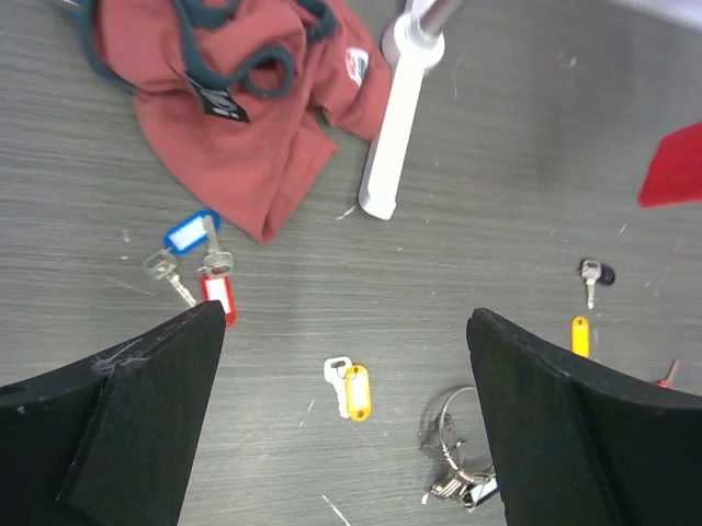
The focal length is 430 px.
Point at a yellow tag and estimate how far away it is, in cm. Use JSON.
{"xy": [357, 375], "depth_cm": 37.7}
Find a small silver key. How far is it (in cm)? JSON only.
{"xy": [159, 265], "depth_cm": 34.2}
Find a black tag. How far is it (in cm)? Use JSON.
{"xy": [217, 103], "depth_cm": 29.8}
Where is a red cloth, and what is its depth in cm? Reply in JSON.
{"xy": [674, 180], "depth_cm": 32.5}
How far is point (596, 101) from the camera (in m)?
0.52
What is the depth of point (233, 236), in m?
0.36
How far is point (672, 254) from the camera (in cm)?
52.5
